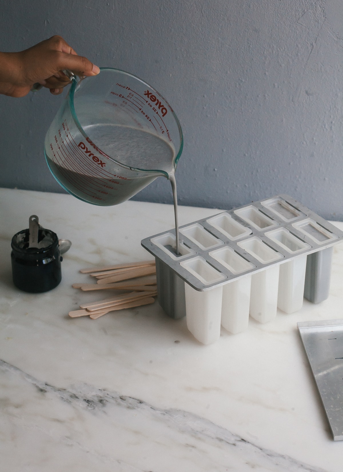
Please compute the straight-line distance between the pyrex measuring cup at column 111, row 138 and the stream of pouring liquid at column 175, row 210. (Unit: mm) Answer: 111
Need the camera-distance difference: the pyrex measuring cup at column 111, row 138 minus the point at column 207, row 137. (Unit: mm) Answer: -286
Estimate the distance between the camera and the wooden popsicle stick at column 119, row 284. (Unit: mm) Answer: 1027
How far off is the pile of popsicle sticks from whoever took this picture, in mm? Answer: 1033
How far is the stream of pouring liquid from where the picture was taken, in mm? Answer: 918
